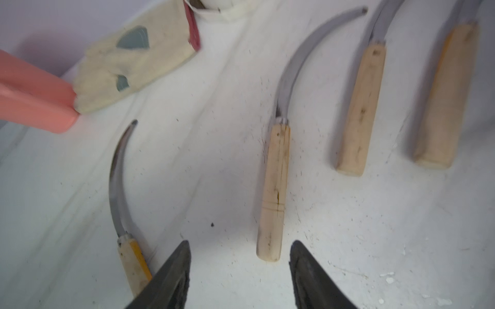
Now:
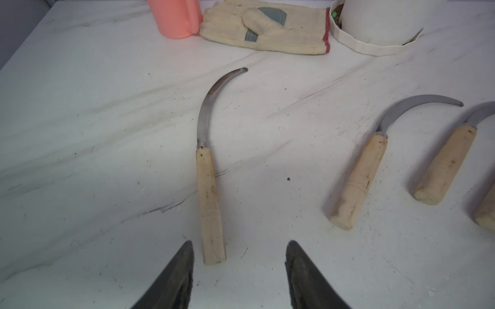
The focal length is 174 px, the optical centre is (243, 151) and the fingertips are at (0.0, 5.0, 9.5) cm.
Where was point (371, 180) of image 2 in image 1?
[282, 188]
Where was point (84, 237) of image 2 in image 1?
out of view
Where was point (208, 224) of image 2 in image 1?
out of view
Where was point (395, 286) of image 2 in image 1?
[349, 291]
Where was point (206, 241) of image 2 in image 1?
out of view
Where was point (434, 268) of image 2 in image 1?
[386, 248]
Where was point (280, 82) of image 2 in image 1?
[170, 114]
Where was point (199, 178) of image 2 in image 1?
[129, 281]
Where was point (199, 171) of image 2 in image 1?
[126, 273]
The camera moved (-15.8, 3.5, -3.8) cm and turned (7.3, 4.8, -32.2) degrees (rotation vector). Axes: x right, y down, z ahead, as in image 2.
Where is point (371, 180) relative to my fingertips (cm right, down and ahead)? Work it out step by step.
Same point in image 1: (282, 188)
Lens distortion: small
Without the rotation = (282, 188) rotated by (-7.3, -4.8, 32.2) degrees = (236, 222)
Parallax in x = 236 - 371 = -135 px
Pixels from centre = 236 - 243 = -7 px
Depth = (focal length * move right - pixels from centre * move ahead) / parallax = (174 * (-15.8) - (-7) * (-3.8)) / (-135) = (-2749.2 - 26.6) / (-135) = -2775.8 / (-135) = 20.6 cm
Right of the camera ≈ 15.1 cm
Down from the camera ≈ 3.2 cm
From the fingertips = (right, down, depth) - fingertips = (15.1, 3.2, 20.6) - (0.0, 5.0, 9.5) = (15.1, -1.8, 11.1) cm
Between the fingers? no
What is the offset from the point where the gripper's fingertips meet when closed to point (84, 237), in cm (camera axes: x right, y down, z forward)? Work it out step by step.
Same point in image 1: out of view, so can't triangulate
Estimated depth ≈ 20.8 cm
Right of the camera ≈ -19.1 cm
Down from the camera ≈ 9.6 cm
From the fingertips = (right, down, depth) - fingertips = (-19.1, 9.6, 20.8) - (0.0, 5.0, 9.5) = (-19.1, 4.6, 11.3) cm
Between the fingers? no
